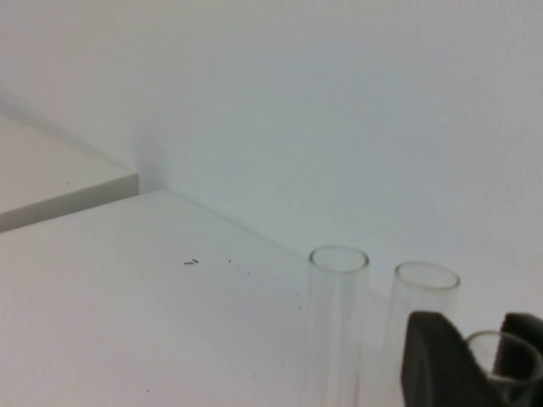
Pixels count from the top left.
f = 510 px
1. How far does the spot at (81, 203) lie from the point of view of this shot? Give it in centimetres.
I'd estimate 54.3 centimetres.
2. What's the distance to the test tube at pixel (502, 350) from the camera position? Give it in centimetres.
11.2 centimetres or so.
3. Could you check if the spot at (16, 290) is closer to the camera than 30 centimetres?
no
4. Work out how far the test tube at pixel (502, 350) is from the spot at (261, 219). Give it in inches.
I'd say 14.5 inches.
